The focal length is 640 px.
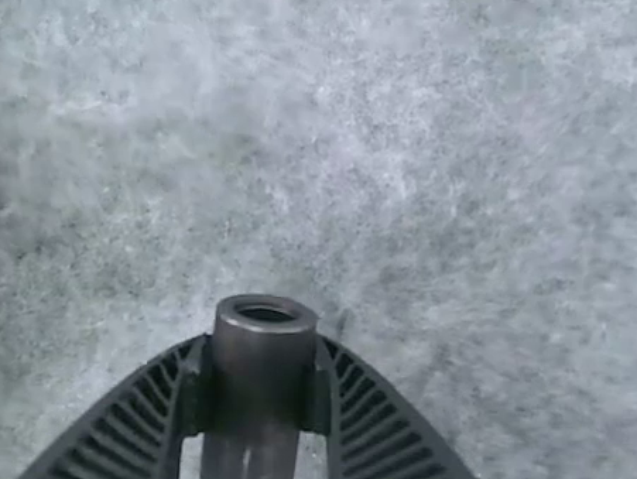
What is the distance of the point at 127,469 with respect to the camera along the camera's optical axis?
9.2 cm

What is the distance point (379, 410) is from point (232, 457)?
3.3 centimetres

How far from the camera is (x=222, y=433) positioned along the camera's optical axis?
0.122 m

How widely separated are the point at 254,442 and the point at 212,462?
11mm

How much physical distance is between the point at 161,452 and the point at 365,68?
14.5 cm

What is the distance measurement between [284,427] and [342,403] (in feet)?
0.056

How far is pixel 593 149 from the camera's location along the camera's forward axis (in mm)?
206

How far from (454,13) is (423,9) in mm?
11

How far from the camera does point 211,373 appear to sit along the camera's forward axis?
0.123 m

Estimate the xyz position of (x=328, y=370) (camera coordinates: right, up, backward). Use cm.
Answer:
(0.2, -2.4, -11.9)

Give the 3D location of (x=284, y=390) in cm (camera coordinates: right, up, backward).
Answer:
(-0.6, -2.9, -12.0)

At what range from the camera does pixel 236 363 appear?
119 mm

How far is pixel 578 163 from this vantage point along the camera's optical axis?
0.205m

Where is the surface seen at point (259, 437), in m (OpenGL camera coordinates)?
(-0.011, -0.038, -0.121)

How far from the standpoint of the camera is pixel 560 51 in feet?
0.718

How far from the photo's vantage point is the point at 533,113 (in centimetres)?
20.9

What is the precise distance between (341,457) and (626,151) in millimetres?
155

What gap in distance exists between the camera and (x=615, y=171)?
0.204m
